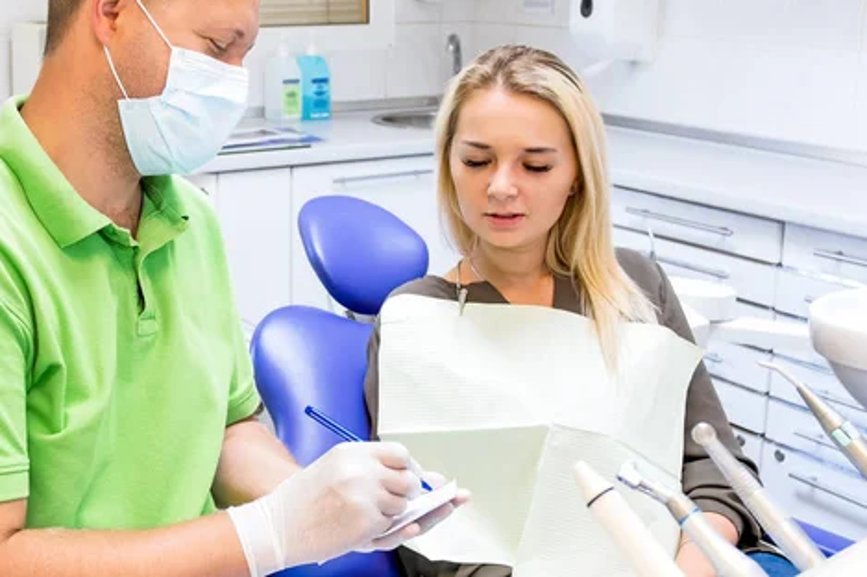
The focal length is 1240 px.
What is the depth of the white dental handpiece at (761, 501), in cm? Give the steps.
Edge pixels: (693, 428), (814, 567)
Physical size ≈ 10.9 cm
Size in pixels = sqrt((814 - 693)^2 + (567 - 428)^2) = 184 px
Depth = focal length * physical size / size in pixels = 1240 * 10.9 / 184 = 73.5 cm
